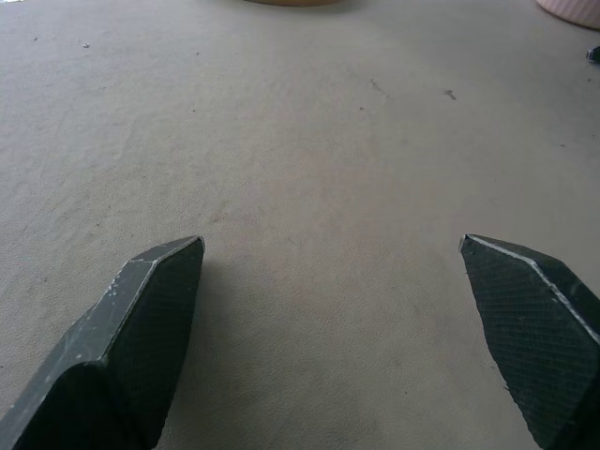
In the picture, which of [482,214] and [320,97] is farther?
[320,97]

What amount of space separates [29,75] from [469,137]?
7.43 inches

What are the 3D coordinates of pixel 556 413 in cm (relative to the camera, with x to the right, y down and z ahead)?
(4.6, 3.3, 6.5)

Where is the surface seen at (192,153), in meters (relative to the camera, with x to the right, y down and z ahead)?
(-0.039, -0.027, 0.133)

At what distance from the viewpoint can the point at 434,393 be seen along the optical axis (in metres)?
0.091

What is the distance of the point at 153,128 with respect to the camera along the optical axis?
138 millimetres

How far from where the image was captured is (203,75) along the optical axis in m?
0.166

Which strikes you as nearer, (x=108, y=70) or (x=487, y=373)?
(x=487, y=373)

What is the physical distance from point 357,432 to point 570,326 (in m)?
0.049

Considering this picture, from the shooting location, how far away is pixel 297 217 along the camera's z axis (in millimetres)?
121

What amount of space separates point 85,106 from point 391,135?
123 millimetres

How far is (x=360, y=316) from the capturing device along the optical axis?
10.1 centimetres

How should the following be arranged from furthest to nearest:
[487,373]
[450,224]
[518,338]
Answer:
[450,224], [487,373], [518,338]

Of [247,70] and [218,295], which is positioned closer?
[218,295]

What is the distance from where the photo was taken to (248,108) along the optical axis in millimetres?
155

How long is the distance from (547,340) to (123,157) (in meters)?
0.130

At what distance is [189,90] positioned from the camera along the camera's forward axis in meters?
0.157

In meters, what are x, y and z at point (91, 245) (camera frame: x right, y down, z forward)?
(-0.059, 0.005, 0.103)

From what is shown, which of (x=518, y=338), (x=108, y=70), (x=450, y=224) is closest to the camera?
(x=518, y=338)

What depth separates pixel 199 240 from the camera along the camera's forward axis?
0.097m

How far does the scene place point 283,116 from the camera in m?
0.155

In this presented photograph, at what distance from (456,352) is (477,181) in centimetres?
7.6

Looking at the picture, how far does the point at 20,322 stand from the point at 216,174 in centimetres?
6.9
